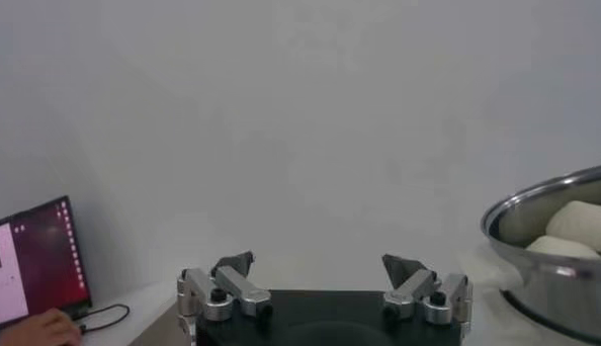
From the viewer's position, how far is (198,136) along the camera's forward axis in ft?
2.295

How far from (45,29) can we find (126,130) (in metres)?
0.297

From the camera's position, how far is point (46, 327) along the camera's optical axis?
50.0cm

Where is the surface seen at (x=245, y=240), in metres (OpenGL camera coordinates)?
(-0.116, -0.141, -0.700)

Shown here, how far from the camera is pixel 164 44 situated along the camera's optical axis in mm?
696

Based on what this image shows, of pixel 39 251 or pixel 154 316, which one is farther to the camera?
pixel 39 251

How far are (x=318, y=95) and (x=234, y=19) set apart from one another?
0.742 ft

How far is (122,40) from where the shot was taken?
716 millimetres

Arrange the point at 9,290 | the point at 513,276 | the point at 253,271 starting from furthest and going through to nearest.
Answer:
the point at 9,290
the point at 253,271
the point at 513,276

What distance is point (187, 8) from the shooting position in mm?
677

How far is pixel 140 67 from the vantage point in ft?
2.340

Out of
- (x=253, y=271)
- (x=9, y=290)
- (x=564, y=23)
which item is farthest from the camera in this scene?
(x=9, y=290)

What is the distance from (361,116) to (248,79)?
0.236 m

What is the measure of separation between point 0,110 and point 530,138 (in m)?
1.136

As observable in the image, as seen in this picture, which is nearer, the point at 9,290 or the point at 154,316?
the point at 154,316

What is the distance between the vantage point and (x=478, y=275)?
323 mm

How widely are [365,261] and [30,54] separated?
874 millimetres

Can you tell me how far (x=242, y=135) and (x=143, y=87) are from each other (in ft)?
0.807

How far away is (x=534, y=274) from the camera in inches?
11.07

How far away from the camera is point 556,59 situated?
1.766ft

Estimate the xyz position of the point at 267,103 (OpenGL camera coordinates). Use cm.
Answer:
(-6.5, 13.6, -66.1)

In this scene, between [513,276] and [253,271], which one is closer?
[513,276]

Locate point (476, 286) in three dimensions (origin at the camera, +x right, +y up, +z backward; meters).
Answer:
(0.171, -0.110, -0.317)
